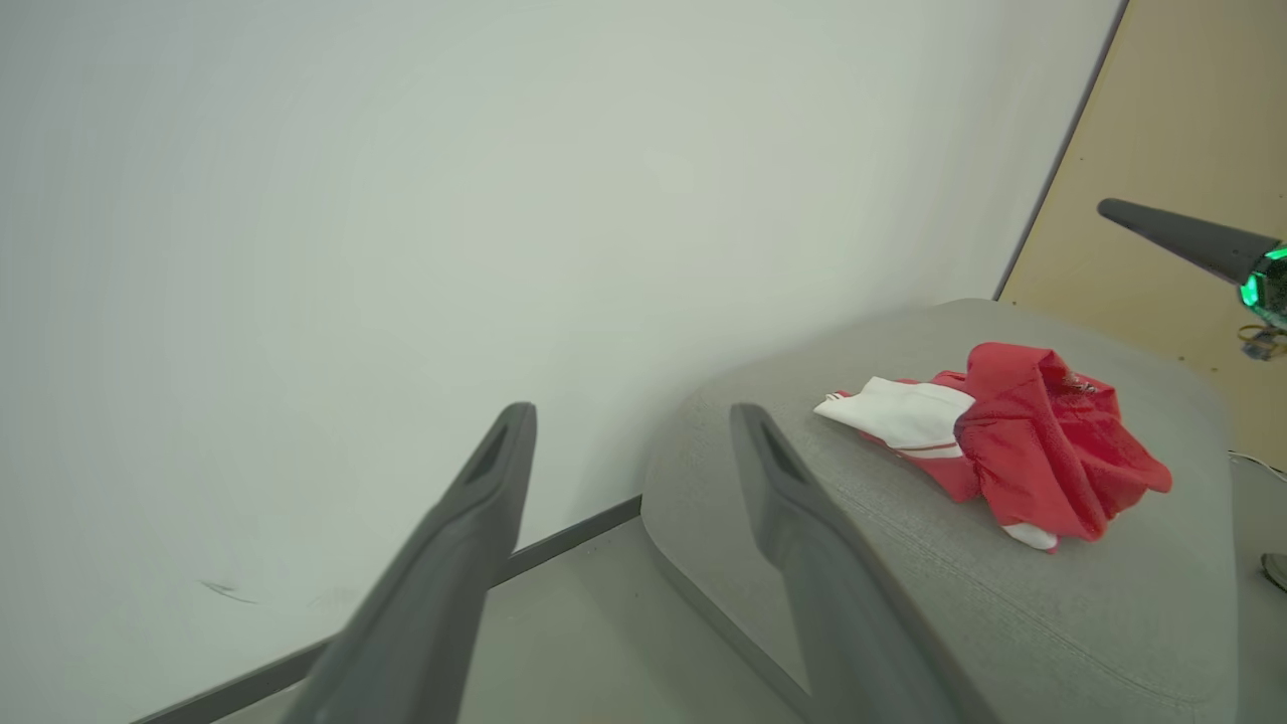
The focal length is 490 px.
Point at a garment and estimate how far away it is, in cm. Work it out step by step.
Position in the image: (1057, 466)
Edges: (960, 501), (1052, 352)
Span in the image = √((1052 − 960)² + (501 − 352)²) = 175 px
True span ≈ 14.5 cm
Depth = focal length × true span / span in the image = 490 × 14.5 / 175 = 40.6 cm
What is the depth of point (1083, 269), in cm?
145.7
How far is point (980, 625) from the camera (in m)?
0.371
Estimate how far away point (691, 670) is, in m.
0.612
